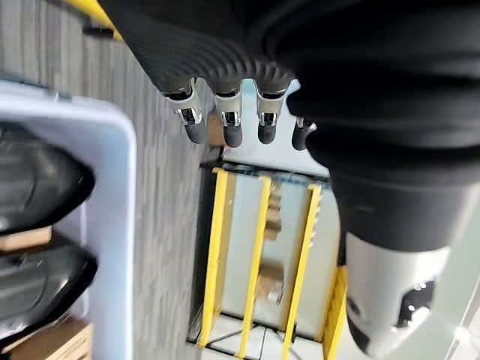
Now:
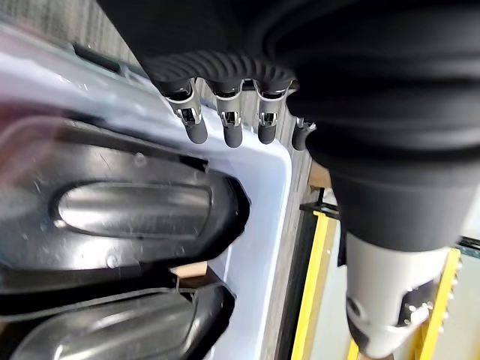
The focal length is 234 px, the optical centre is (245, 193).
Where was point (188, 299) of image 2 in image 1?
[37, 268]
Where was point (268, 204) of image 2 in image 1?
[120, 167]
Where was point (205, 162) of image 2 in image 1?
[24, 128]
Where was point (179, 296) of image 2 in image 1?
[24, 267]
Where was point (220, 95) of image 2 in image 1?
on the gripper
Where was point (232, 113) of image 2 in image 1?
on the gripper
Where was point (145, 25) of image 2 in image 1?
on the gripper
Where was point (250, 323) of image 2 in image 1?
[119, 276]
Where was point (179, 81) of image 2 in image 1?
on the gripper
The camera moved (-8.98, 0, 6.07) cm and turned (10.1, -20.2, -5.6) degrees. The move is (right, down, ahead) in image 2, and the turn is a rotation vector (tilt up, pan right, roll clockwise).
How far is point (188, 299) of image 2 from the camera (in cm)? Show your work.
In image 1: (37, 268)
Lens distortion: small
Without the rotation = (37, 268) rotated by (-10.1, 20.2, 5.6) degrees = (139, 281)
Parallax in x = 139 - 188 = -49 px
Pixels from centre = 139 - 245 = -106 px
Depth = (focal length * move right - pixels from centre * move ahead) / parallax = (234 * (-8.98) - (-106) * 6.07) / (-49) = (-2101.32 - (-643.42)) / (-49) = -1457.9 / (-49) = 29.8 cm
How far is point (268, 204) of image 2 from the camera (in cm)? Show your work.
In image 1: (120, 167)
Lens distortion: small
Without the rotation = (120, 167) rotated by (-10.1, 20.2, 5.6) degrees = (214, 202)
Parallax in x = 214 - 268 = -54 px
Pixels from centre = 214 - 245 = -31 px
Depth = (focal length * move right - pixels from centre * move ahead) / parallax = (234 * (-8.98) - (-31) * 6.07) / (-54) = (-2101.32 - (-188.17)) / (-54) = -1913.15 / (-54) = 35.4 cm
